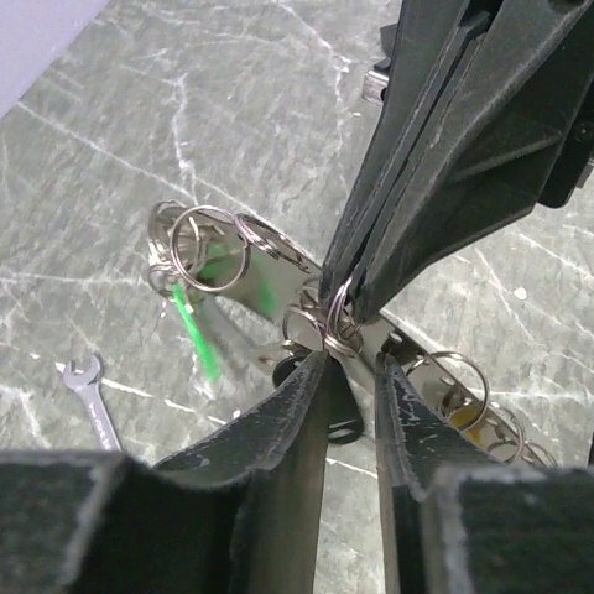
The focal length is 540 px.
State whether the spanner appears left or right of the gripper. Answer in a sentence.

Measured against the claw, the spanner lies left.

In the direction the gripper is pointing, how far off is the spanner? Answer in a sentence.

In the pointing direction, the distance still to close between the jaws and the spanner is 142 millimeters.

